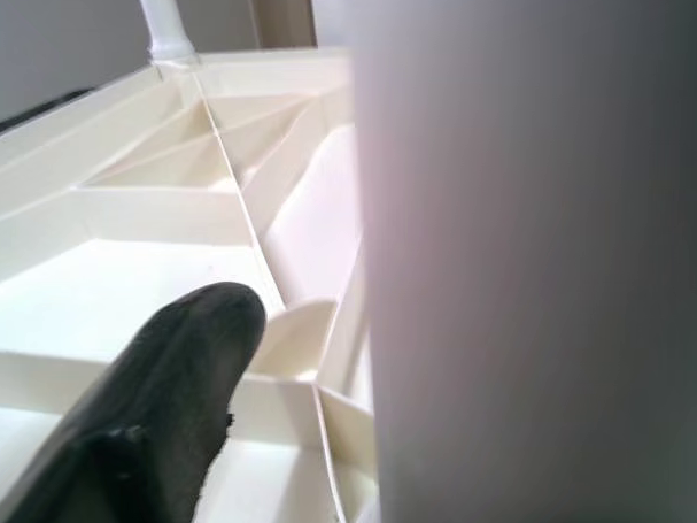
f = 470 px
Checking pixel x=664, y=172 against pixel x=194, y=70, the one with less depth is pixel x=664, y=172.
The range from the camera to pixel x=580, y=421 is 0.046 meters.
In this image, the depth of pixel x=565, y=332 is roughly 0.043 meters.
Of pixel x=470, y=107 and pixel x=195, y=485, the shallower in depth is pixel x=470, y=107.
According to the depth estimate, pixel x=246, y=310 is 0.088 meters from the camera.
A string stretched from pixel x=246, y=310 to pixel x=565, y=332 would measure 0.060 meters.
